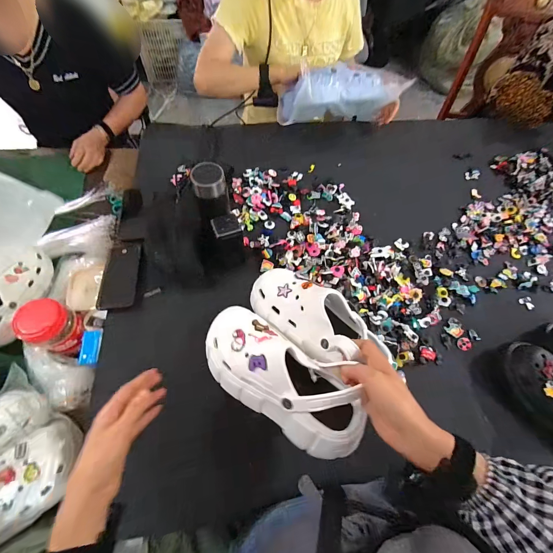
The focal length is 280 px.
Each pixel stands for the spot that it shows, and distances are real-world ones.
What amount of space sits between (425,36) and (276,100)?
202.3cm

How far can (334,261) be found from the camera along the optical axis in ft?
2.078

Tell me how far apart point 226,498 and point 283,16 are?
3.794 feet

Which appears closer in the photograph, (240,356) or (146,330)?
(240,356)

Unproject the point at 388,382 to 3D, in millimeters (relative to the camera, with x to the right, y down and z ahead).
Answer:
(130, 123, 323)

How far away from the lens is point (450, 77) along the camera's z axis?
2.026 meters

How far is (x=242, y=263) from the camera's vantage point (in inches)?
25.52

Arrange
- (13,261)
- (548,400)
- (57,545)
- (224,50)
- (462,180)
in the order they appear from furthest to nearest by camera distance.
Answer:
(462,180)
(224,50)
(13,261)
(548,400)
(57,545)

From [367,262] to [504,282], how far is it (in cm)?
31.9

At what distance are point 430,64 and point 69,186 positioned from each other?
2.486 m

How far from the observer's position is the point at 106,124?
944 millimetres

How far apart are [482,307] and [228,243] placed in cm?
58.7

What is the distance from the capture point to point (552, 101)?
0.825 metres

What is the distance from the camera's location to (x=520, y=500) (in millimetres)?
248

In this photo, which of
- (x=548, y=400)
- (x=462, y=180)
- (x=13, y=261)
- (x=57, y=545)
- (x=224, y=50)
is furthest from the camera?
(x=462, y=180)

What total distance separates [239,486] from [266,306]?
401mm

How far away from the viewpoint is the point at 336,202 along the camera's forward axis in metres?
0.743

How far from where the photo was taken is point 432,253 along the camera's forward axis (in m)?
0.678

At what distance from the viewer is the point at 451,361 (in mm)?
565

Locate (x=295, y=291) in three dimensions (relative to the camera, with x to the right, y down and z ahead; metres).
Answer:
(0.031, 0.026, 0.466)

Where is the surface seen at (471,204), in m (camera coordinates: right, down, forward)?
(0.532, -0.197, 0.758)

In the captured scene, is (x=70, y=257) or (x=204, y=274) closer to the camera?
(x=204, y=274)
